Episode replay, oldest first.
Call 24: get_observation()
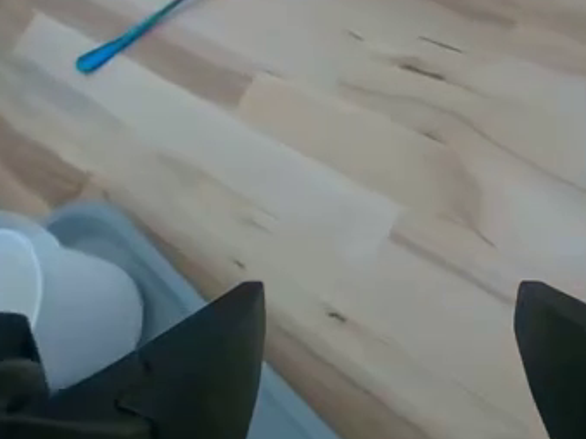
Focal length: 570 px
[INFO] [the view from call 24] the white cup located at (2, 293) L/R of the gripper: left
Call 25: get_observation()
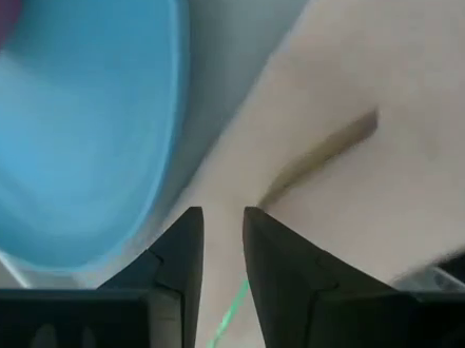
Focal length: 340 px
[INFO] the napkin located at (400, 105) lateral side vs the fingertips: right
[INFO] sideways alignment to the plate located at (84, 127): left 2.5 in
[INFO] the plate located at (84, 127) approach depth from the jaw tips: 3.0 in
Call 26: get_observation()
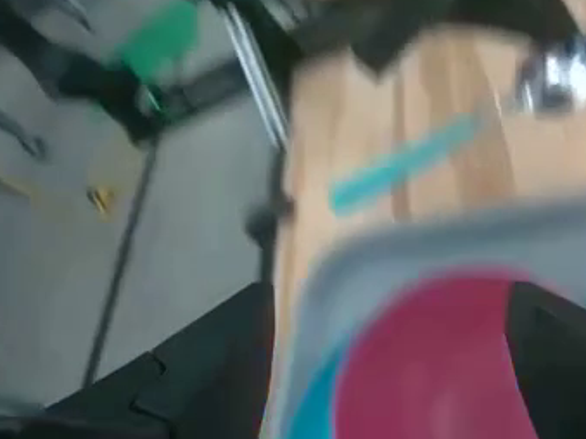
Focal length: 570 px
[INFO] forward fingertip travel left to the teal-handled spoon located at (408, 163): 15.4 in
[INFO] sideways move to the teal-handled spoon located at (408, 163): right 2.1 in
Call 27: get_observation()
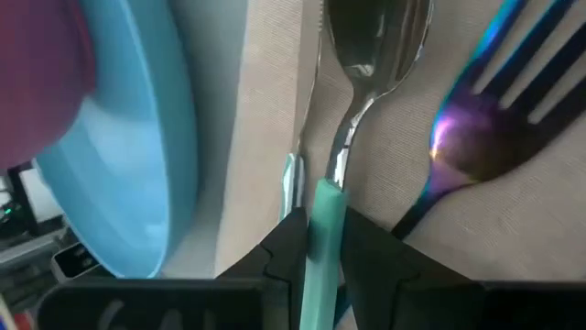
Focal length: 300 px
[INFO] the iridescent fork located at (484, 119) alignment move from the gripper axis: right 1.3 in and up 1.7 in
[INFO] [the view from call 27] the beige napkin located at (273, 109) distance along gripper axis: 0.4 in
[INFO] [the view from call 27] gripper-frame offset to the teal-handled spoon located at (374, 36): right 0.4 in, up 2.4 in and back 0.5 in
